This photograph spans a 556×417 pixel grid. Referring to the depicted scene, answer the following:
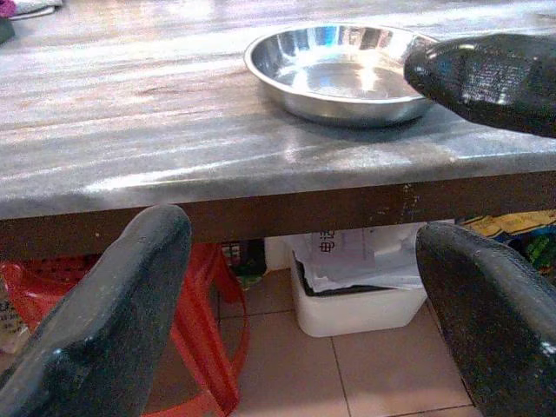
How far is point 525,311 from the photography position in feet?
0.200

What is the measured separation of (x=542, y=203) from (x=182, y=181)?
0.240 metres

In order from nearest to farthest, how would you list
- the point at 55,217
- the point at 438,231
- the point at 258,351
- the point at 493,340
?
the point at 493,340 → the point at 438,231 → the point at 55,217 → the point at 258,351

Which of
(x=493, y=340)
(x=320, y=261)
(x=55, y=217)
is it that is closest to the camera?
(x=493, y=340)

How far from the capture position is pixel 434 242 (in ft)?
0.304

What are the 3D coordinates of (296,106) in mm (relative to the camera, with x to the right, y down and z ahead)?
(11, -67, 234)

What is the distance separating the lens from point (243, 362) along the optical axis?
79.3cm

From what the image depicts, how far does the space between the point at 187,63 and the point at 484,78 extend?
271 millimetres

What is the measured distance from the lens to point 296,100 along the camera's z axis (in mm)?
229

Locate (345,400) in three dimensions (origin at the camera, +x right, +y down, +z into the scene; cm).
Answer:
(14.8, 43.9, 79.9)

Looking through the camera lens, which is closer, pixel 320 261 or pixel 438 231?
pixel 438 231

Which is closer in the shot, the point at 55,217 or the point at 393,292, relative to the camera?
the point at 55,217

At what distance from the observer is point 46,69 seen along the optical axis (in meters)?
0.322

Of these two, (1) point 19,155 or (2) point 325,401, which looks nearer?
(1) point 19,155

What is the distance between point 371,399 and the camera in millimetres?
801

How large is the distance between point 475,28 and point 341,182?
304 millimetres

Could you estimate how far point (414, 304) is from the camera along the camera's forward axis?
811 mm

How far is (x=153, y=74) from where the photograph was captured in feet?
1.005

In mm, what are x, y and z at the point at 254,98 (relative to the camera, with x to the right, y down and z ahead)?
(-19, -82, 264)

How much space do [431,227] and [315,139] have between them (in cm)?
13.8

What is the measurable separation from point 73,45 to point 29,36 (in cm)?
7.2

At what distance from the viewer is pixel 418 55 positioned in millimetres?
127

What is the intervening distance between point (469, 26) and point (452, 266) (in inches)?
16.07
